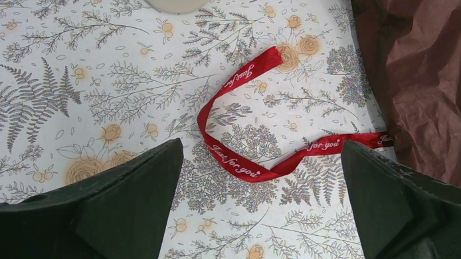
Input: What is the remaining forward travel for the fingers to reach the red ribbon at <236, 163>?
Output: ~9.3 centimeters
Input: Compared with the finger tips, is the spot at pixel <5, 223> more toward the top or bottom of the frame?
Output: bottom
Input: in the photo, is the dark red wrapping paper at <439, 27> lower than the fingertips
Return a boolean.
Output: false
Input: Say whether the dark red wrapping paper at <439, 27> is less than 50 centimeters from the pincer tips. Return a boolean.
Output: true
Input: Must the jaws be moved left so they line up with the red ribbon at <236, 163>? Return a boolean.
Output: true
